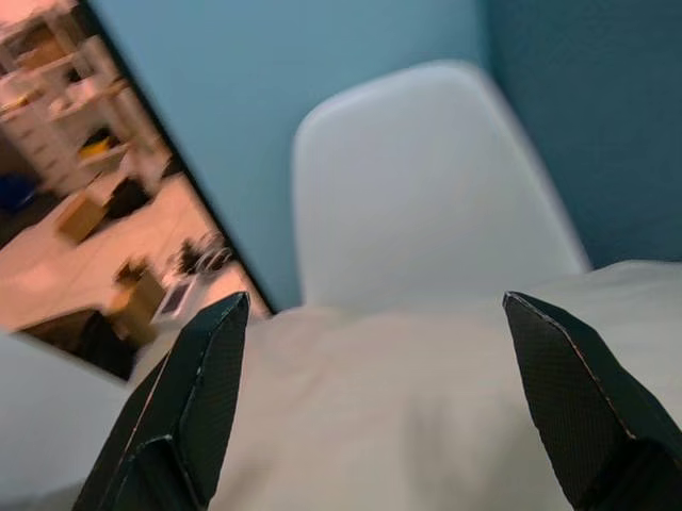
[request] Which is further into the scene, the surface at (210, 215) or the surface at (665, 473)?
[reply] The surface at (210, 215)
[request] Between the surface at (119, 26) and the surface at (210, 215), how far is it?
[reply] Roughly 255 millimetres
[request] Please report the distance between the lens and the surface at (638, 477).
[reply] Roughly 68 millimetres
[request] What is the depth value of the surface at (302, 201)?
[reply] Roughly 570 millimetres
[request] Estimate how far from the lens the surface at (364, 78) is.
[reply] Roughly 517 millimetres
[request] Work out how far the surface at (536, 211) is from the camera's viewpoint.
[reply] Roughly 493 millimetres
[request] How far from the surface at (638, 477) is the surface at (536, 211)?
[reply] Roughly 467 millimetres
